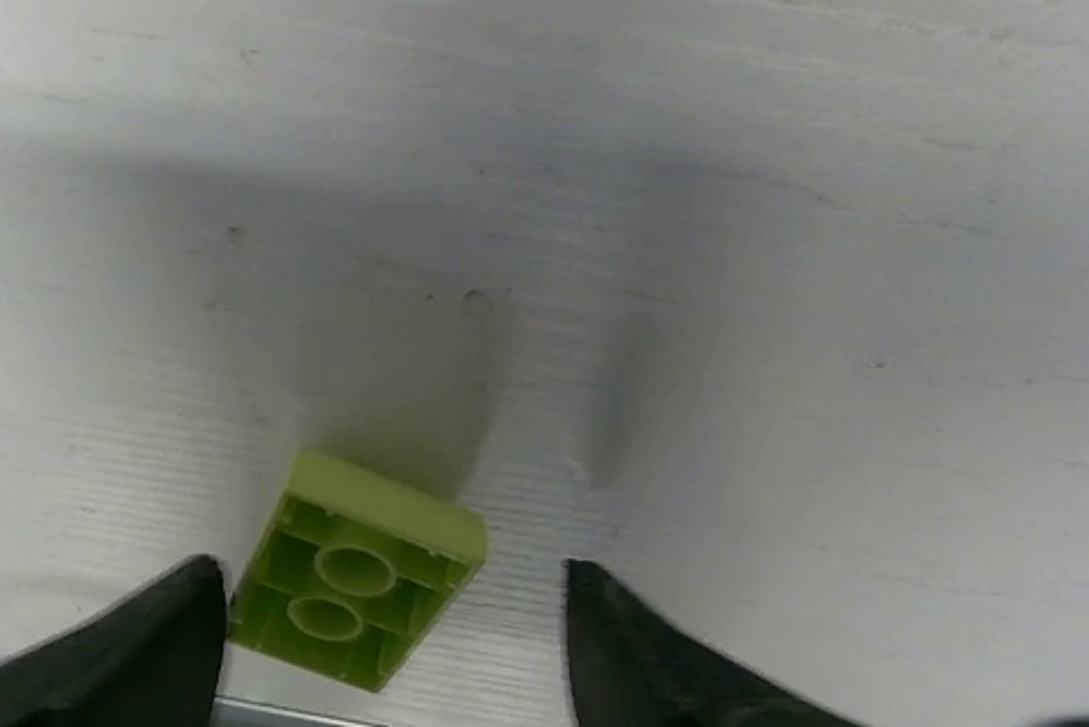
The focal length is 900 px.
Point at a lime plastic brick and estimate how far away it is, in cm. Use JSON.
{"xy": [363, 559], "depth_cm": 14.3}
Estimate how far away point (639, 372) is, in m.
0.129
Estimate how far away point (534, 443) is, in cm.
14.3
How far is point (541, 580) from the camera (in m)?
0.169
